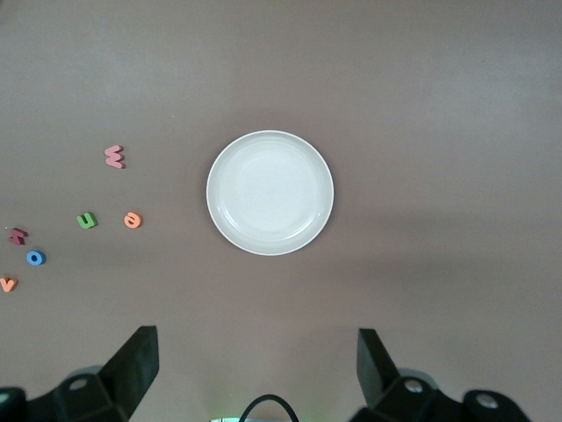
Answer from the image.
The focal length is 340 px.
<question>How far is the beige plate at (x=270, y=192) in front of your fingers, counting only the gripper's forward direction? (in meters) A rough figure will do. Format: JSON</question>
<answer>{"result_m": 0.40}</answer>
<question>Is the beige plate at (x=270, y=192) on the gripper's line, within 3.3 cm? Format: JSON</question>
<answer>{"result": false}</answer>
